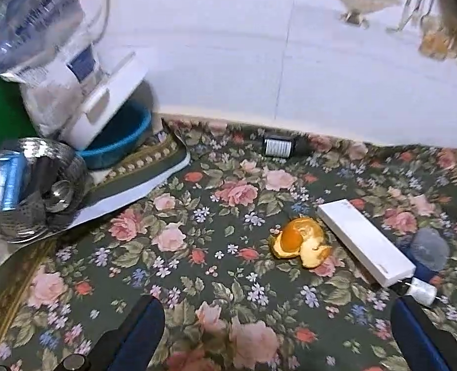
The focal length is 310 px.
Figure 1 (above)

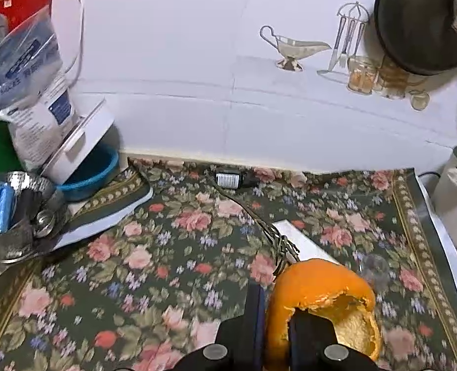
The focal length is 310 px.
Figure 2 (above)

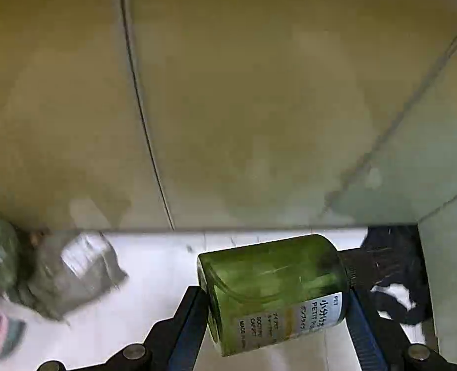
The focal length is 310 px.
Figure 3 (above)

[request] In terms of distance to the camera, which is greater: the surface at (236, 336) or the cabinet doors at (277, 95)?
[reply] The cabinet doors at (277, 95)
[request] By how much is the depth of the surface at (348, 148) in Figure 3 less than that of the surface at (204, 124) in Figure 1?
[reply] 12.6 cm
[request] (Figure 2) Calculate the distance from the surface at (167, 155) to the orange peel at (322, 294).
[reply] 58.2 cm
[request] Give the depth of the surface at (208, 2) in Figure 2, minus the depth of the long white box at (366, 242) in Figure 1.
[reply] 14.0 cm
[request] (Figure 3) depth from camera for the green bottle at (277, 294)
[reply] 9.1 cm
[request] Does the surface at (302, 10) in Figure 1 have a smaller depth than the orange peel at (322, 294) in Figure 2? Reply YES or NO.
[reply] NO
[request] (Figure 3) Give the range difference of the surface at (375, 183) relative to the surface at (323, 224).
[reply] -20.6 cm
